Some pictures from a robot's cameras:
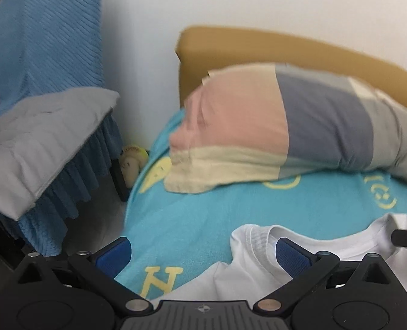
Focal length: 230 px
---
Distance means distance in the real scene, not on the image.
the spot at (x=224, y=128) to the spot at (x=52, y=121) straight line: 13 in
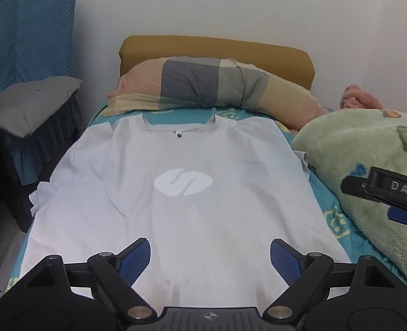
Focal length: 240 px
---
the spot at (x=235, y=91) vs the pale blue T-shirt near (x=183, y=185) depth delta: 11 in
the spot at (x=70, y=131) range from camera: 35 in
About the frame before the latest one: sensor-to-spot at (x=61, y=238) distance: 17 in
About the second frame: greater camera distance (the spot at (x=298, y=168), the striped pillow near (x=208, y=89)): the striped pillow near (x=208, y=89)
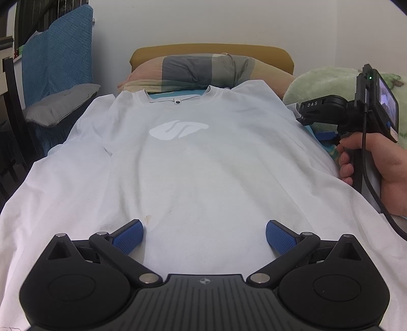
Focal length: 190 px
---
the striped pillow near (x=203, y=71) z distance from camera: 21 in
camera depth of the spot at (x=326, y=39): 30 in
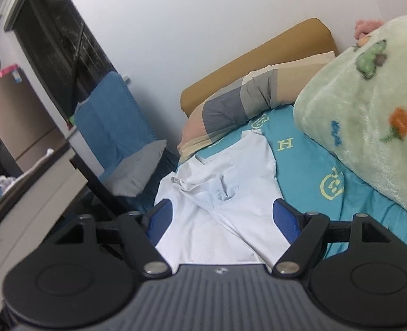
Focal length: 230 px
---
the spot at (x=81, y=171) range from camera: 35 in
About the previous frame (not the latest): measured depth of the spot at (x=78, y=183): 8 in
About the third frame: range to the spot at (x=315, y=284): 2 in
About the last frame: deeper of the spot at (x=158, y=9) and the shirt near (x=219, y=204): the spot at (x=158, y=9)
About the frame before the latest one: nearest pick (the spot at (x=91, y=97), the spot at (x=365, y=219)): the spot at (x=365, y=219)
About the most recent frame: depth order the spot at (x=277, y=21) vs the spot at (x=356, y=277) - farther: the spot at (x=277, y=21)
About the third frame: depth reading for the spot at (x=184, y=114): 14 in
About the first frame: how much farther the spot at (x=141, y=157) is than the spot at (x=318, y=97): 23 in
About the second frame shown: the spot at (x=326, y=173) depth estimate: 17 in
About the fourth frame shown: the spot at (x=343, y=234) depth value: 3 in
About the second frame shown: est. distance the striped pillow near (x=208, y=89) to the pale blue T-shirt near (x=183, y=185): 14 in
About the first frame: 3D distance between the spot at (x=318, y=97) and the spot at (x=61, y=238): 23 in
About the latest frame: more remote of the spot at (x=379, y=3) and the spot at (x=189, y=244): the spot at (x=379, y=3)
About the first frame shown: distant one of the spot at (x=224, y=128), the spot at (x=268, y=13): the spot at (x=268, y=13)
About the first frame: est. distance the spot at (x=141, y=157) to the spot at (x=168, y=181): 24 in
